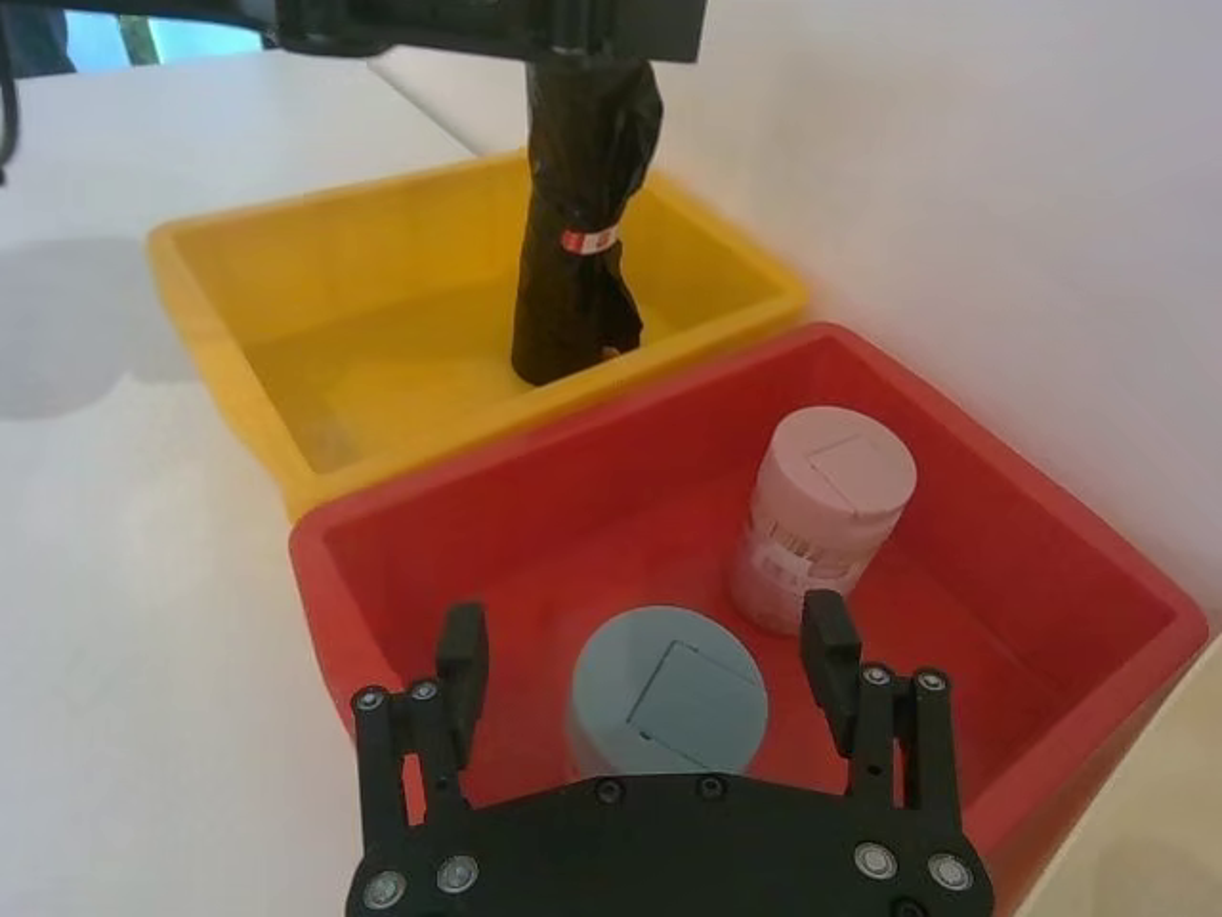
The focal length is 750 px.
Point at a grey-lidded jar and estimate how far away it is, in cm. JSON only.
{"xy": [669, 702], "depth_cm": 18.4}
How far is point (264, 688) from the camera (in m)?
0.264
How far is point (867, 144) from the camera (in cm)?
31.0
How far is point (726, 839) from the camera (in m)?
0.103
